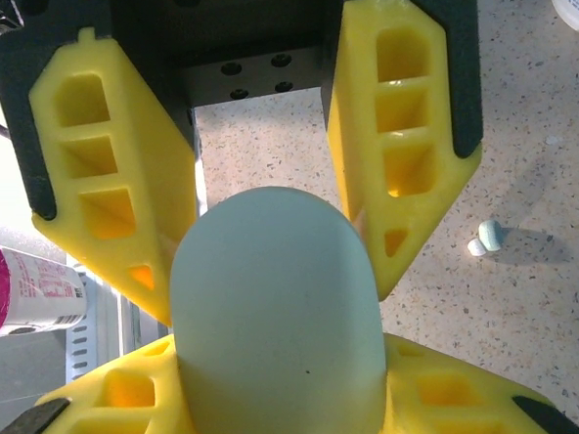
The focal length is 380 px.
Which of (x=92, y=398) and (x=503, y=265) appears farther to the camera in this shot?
(x=503, y=265)

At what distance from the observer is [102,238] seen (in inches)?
3.14

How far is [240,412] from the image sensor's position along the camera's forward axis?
0.07 meters

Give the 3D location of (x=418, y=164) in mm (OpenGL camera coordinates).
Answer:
(28, 11, -83)

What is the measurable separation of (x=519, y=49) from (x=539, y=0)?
4.5 centimetres

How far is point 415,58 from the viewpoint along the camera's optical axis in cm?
8.0

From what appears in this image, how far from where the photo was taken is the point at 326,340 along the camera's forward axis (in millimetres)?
70

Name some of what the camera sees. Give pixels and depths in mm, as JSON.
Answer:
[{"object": "case", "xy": [277, 327], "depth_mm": 71}]

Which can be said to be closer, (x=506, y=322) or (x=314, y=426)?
(x=314, y=426)

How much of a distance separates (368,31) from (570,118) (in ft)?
0.91

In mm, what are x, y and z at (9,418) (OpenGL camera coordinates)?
(-277, -200, -372)

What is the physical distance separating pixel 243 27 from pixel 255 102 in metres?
0.27

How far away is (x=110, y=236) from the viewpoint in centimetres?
8.2

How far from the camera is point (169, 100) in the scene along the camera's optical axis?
108mm

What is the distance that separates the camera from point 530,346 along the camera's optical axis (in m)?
0.25

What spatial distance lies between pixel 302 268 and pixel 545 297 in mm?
251

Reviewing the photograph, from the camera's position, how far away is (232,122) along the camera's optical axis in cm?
37.5

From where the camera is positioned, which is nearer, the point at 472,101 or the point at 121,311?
the point at 472,101
